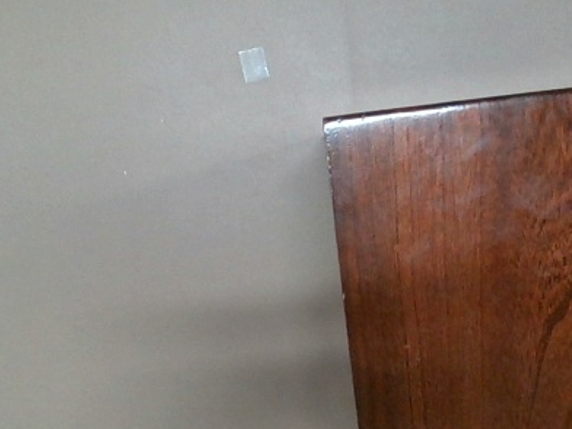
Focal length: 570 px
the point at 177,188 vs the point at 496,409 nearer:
The point at 496,409.
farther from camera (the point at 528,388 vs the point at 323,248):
The point at 323,248.
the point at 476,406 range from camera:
0.359 m.
